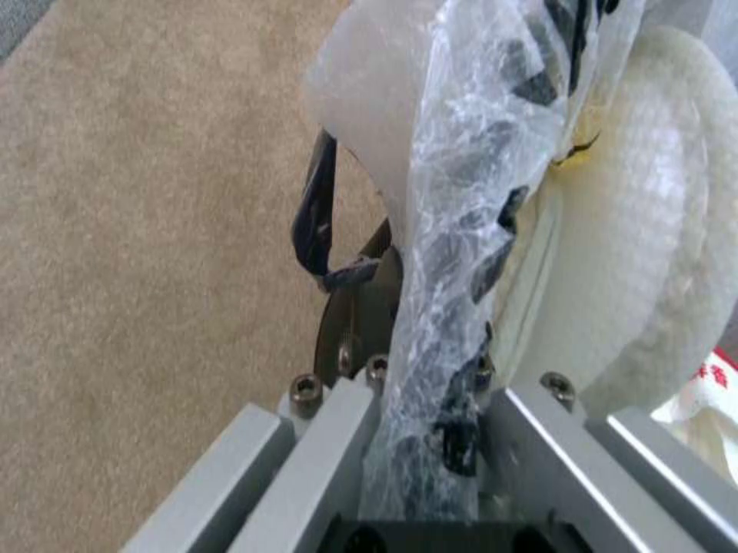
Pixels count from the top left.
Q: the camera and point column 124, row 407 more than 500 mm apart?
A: No
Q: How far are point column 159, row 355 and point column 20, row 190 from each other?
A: Approximately 201 mm.
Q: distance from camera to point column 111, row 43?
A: Estimated at 463 mm.
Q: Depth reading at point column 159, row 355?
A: That's 357 mm.
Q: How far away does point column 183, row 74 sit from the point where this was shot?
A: It's about 471 mm away.
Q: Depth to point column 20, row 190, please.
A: Depth: 381 mm.
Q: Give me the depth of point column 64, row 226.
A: I'd estimate 378 mm.
